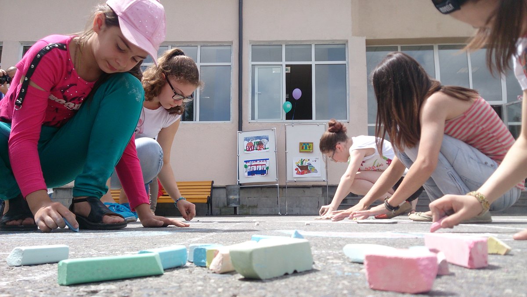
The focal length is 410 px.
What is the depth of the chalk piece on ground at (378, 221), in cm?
294.5
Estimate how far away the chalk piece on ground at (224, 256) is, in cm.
93.5
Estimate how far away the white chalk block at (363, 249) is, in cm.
99.7
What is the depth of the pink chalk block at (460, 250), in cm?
93.3
